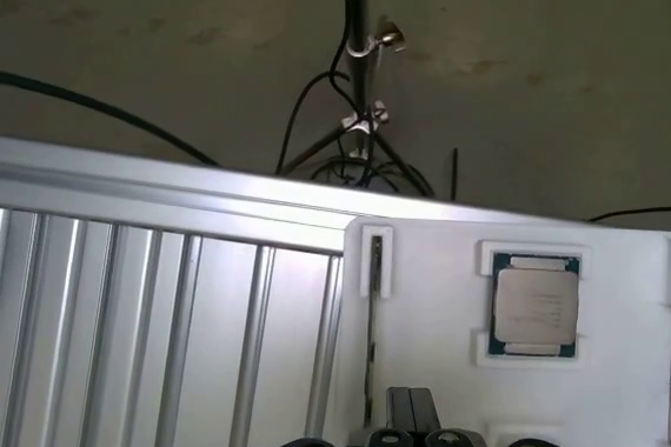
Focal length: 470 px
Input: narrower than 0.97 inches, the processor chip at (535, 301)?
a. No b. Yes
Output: a. No
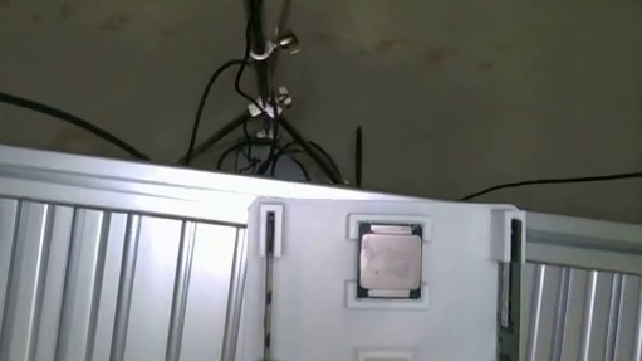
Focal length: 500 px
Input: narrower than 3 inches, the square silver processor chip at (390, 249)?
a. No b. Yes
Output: b. Yes
